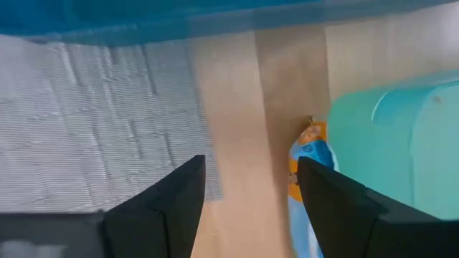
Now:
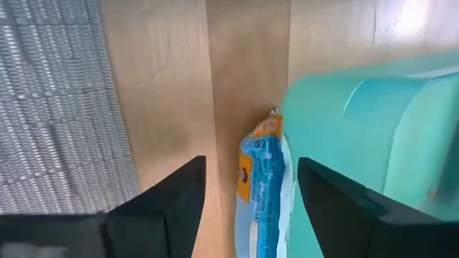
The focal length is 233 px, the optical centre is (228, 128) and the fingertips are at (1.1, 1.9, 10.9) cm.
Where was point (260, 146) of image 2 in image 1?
[309, 151]
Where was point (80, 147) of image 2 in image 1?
[180, 151]
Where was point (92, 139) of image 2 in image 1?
[189, 144]
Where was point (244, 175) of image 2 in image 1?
[296, 179]
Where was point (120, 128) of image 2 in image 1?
[206, 137]
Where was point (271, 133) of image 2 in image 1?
[316, 138]
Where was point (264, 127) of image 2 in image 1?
[308, 134]
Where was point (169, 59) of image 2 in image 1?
[231, 89]
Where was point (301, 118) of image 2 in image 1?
[344, 127]
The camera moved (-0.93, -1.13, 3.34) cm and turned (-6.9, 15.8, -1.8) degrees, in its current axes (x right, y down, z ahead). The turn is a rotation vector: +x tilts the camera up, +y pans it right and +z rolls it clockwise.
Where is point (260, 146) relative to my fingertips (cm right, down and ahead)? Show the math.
Match in image 1: (309, 151)
Lens distortion: small
Without the rotation = (309, 151) rotated by (6.9, -15.8, 1.8) degrees = (241, 124)
Parallax in y = 124 - 146 = -22 px
Pixels from centre = 124 - 128 = -4 px
Depth = (focal length * move down - pixels from centre * move ahead) / parallax = (233 * (-1.13) - (-4) * 3.34) / (-22) = (-263.29 - (-13.36)) / (-22) = -249.93 / (-22) = 11.4 cm
Right of the camera = (x - centre x) * depth / focal length = (260 - 228) * 11.4 / 233 = 1.6 cm
Down from the camera = (y - centre y) * depth / focal length = (146 - 128) * 11.4 / 233 = 0.9 cm
Offset = (right, down, depth) - fingertips = (1.6, 0.9, 11.4) - (1.1, 1.9, 10.9) = (0.5, -1.0, 0.5) cm
Between the fingers? maybe
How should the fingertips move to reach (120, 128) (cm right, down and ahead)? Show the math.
Match in image 1: (206, 137)
Lens distortion: small
Without the rotation = (206, 137) rotated by (6.9, -15.8, 1.8) degrees = (138, 107)
Parallax in y = 107 - 128 = -21 px
Pixels from centre = 107 - 128 = -21 px
Depth = (focal length * move down - pixels from centre * move ahead) / parallax = (233 * (-1.13) - (-21) * 3.34) / (-21) = (-263.29 - (-70.14)) / (-21) = -193.15 / (-21) = 9.2 cm
Right of the camera = (x - centre x) * depth / focal length = (120 - 228) * 9.2 / 233 = -4.3 cm
Down from the camera = (y - centre y) * depth / focal length = (128 - 128) * 9.2 / 233 = 0.0 cm
Offset = (right, down, depth) - fingertips = (-4.3, 0.0, 9.2) - (1.1, 1.9, 10.9) = (-5.4, -1.9, -1.7) cm
Between the fingers? no
